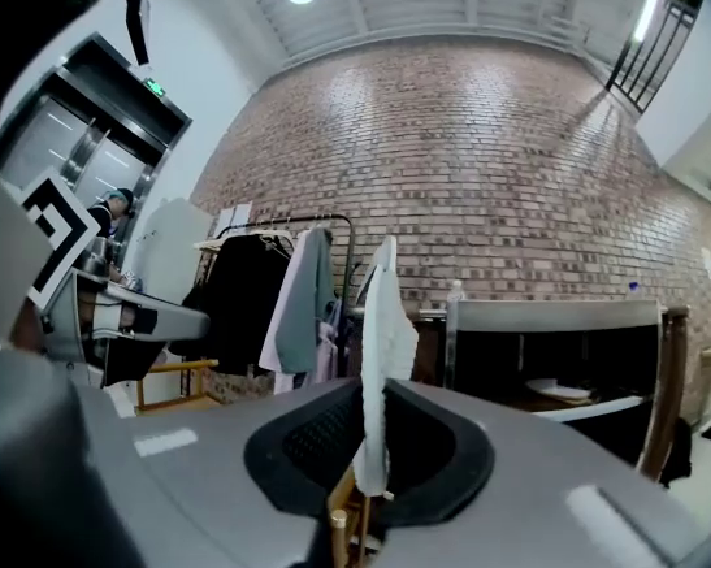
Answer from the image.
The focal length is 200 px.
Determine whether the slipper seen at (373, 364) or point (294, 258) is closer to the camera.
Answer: slipper seen at (373, 364)
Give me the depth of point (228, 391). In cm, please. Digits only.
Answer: 122
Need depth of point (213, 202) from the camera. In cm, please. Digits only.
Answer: 178
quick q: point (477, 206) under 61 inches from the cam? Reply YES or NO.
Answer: YES.
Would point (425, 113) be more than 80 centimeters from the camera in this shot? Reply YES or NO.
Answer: YES.
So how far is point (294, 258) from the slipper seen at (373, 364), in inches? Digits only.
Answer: 26
